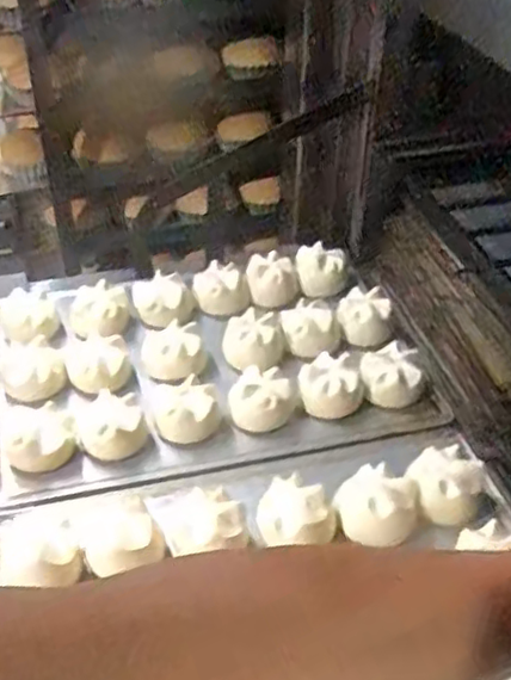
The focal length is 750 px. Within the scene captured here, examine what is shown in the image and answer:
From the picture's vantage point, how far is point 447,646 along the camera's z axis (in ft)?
0.99

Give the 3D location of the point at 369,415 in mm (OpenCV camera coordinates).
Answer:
(113, 76, 753)

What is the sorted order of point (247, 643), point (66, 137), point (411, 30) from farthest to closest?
point (66, 137) → point (411, 30) → point (247, 643)

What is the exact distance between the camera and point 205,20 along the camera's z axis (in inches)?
40.55

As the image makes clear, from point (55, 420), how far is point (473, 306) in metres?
0.45

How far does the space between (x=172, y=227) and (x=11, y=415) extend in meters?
0.49

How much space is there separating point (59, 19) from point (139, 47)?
0.404 feet

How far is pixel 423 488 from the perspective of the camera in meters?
0.63

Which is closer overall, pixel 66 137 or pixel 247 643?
pixel 247 643

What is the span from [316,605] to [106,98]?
823 millimetres

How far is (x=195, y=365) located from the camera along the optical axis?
0.79 meters

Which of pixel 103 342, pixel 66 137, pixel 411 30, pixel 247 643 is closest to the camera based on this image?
pixel 247 643

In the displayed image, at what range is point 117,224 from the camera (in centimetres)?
111.4

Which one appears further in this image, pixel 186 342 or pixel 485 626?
pixel 186 342

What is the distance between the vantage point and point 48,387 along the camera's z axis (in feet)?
2.47

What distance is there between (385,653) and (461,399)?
1.660ft

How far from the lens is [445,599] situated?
0.30 m

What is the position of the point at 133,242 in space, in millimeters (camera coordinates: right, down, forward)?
(-187, -147, 1134)

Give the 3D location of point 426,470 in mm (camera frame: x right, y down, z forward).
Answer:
(146, 113, 649)

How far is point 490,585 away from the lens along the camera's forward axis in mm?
310

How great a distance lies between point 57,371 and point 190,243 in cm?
43.4

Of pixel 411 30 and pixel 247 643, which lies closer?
pixel 247 643

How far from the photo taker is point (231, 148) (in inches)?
41.07
